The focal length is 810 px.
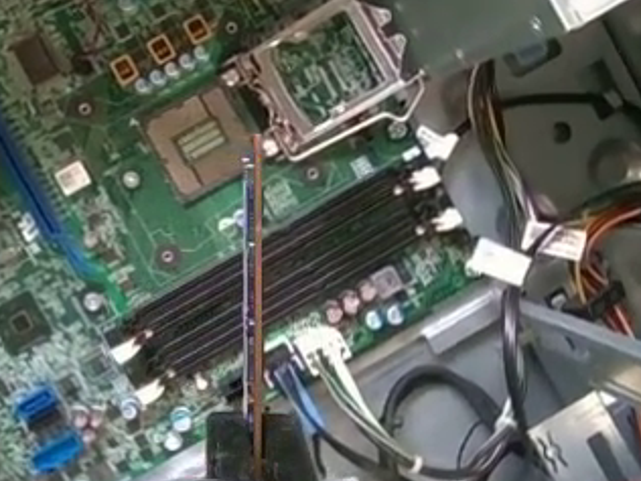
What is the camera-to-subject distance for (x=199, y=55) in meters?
0.342

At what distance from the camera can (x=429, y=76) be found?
34.3 centimetres

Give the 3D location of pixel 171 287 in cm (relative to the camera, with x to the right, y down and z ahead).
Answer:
(-6.6, 2.1, 35.3)

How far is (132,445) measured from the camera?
1.179 ft

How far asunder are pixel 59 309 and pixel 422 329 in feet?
0.551

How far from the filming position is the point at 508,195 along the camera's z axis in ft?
1.237

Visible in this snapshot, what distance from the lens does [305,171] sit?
364 millimetres

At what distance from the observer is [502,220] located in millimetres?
393

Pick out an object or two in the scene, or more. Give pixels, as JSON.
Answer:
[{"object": "ram", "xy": [252, 285]}]

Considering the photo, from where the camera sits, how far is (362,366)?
1.272 ft

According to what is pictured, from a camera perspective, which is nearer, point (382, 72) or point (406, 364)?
point (382, 72)

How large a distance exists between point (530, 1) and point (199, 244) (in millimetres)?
179

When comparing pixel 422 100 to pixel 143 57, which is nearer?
pixel 143 57

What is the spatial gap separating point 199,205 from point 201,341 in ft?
0.198

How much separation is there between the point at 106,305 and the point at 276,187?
93 mm

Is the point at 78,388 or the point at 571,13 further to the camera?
the point at 78,388

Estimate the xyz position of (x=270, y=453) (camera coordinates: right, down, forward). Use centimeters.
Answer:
(-0.9, 3.9, 14.8)

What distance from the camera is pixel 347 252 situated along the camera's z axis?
0.365 m
